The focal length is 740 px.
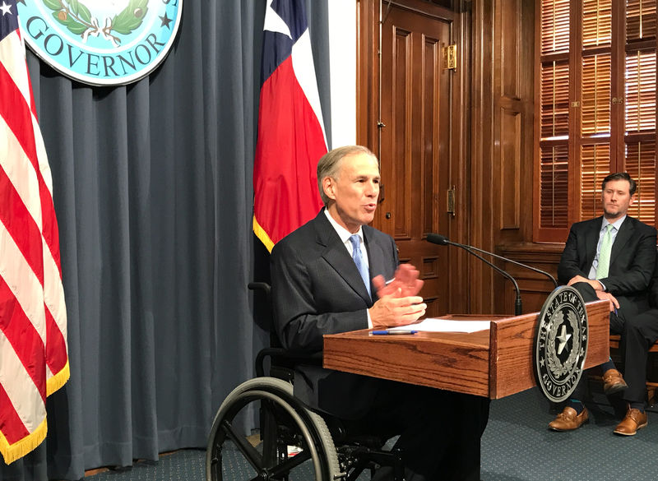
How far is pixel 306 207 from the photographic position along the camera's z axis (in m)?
3.59

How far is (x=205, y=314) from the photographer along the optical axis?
11.3 feet

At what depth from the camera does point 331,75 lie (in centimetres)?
419

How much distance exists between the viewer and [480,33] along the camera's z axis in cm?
515

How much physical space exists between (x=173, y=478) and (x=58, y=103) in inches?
63.2

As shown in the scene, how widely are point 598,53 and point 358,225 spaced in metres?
3.42

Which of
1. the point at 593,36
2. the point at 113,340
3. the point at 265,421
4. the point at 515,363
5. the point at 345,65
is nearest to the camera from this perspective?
the point at 515,363

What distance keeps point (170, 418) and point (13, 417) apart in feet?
3.00

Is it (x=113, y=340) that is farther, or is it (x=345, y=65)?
(x=345, y=65)

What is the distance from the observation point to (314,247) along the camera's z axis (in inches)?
87.7

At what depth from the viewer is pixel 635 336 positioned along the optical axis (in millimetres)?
4023

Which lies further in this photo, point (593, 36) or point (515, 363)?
point (593, 36)

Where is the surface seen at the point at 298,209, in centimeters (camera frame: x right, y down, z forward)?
(-15, -15, 356)

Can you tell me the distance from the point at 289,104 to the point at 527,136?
245 centimetres

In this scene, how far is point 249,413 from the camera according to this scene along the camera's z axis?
3.65 metres

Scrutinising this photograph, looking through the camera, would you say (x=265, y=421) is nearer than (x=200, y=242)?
Yes

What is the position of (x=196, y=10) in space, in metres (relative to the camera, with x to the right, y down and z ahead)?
(-0.61, -1.06, 3.40)

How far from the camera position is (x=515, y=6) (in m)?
5.29

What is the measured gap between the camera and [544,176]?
5375mm

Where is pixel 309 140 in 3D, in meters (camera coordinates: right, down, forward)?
(-0.10, -0.49, 3.64)

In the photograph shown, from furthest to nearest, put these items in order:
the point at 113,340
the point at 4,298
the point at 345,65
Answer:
the point at 345,65 → the point at 113,340 → the point at 4,298

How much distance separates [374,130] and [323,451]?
2.79 m

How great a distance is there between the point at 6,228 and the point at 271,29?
1.63 metres
